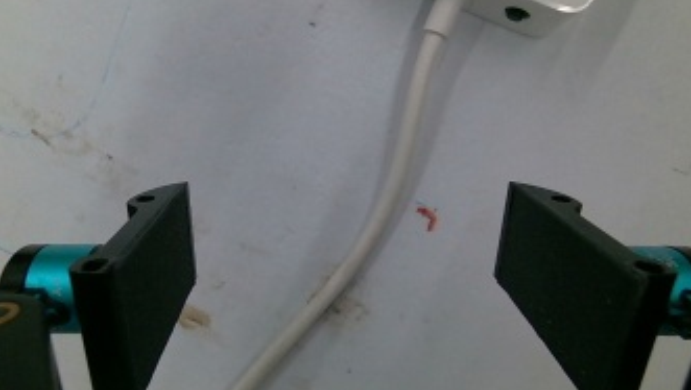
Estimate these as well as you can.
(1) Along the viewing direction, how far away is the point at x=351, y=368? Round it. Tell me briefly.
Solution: Its depth is about 20 centimetres.
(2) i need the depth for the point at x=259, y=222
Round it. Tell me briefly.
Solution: 19 centimetres, roughly.
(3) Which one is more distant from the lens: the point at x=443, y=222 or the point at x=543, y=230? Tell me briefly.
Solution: The point at x=443, y=222 is the more distant one.
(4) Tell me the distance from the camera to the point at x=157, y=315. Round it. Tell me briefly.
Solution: About 8 centimetres from the camera.
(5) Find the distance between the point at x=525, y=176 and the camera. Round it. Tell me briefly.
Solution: The point at x=525, y=176 sits about 19 centimetres away.
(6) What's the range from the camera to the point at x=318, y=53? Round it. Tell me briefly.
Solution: Estimated at 19 centimetres.
